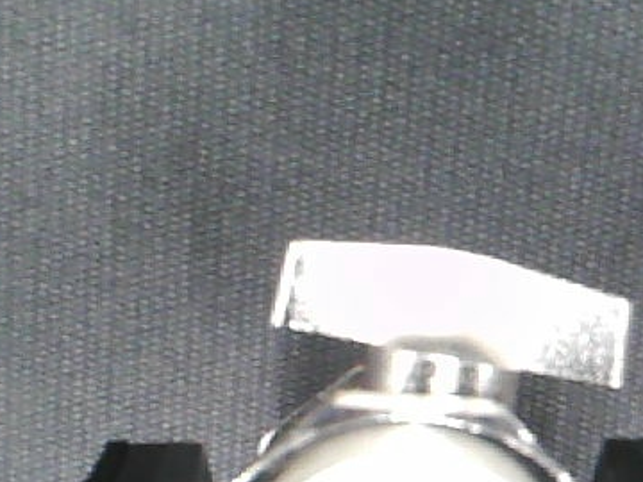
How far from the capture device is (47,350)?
0.17m

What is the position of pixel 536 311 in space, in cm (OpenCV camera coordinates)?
(2.7, 0.9, 11.0)

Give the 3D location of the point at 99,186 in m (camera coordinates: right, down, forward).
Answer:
(-0.041, -0.010, 0.170)

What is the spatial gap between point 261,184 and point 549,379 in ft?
0.21

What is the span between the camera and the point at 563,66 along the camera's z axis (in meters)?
0.16

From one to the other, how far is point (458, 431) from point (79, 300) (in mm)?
97

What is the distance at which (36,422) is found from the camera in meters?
0.18

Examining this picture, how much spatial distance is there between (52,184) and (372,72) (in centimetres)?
6.3

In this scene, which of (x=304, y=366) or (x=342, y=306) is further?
(x=304, y=366)

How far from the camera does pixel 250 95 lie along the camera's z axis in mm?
165

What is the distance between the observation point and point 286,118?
0.542 feet

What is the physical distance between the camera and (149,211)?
0.17 metres

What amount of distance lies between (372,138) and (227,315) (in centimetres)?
4.4

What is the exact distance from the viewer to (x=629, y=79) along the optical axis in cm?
15.8

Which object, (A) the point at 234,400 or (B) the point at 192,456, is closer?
(B) the point at 192,456

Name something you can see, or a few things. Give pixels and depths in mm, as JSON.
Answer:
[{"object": "conveyor table", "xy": [402, 47], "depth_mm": 162}]

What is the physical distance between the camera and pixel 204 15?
164 millimetres
